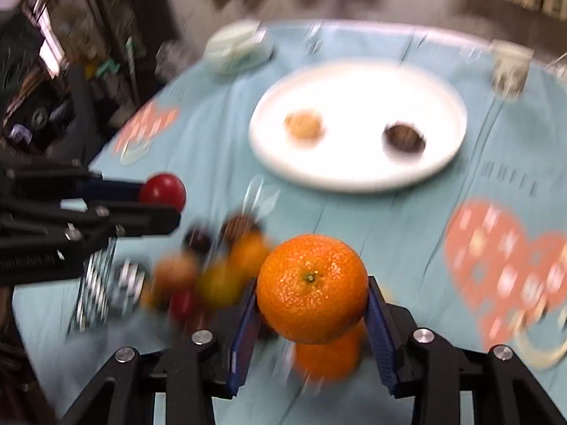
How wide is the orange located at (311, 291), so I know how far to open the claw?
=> 4.2 centimetres
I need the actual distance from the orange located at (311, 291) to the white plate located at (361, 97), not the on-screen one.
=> 33.3 centimetres
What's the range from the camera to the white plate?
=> 35.7 centimetres
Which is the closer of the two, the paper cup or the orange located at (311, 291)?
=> the orange
